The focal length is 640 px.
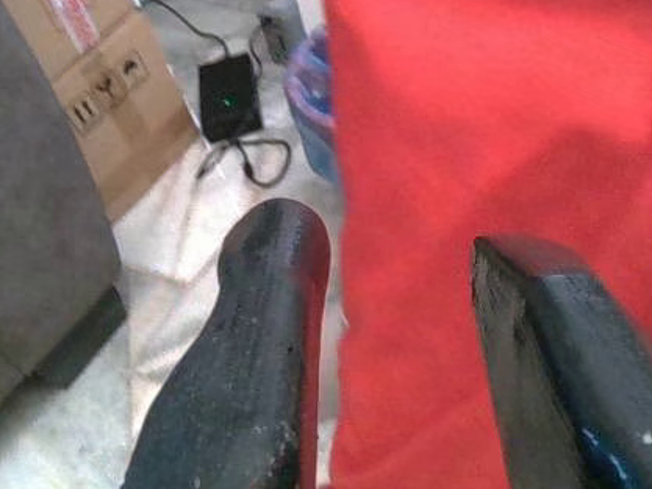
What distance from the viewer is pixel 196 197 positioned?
972 mm

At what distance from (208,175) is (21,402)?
410 millimetres

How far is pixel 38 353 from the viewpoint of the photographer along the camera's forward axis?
0.724m

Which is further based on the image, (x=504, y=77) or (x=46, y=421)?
(x=46, y=421)

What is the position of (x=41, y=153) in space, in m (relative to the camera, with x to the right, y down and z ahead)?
(-0.289, -0.093, 0.652)

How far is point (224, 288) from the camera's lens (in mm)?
79

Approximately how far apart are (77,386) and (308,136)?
0.430 m

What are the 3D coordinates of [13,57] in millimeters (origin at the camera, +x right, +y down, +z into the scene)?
(-296, -178, 603)

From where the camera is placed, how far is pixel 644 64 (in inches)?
8.92

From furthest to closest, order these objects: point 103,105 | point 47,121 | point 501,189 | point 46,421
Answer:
point 103,105
point 46,421
point 47,121
point 501,189

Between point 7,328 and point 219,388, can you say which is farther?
point 7,328

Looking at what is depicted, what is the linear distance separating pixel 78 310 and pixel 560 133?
63.7 centimetres

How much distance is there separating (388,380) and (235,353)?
0.344 meters

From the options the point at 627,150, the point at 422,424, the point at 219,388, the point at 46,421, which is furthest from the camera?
the point at 46,421

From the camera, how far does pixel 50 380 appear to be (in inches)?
30.51

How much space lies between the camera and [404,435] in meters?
0.410

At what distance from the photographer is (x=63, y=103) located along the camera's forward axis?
849 mm

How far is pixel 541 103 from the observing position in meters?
0.253

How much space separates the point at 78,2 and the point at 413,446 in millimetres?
738

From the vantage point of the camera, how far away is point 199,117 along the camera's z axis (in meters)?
1.098

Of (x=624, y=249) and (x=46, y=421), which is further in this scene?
(x=46, y=421)

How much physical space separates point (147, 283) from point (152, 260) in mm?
41

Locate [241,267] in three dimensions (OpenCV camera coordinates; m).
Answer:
(-0.011, 0.003, 0.082)
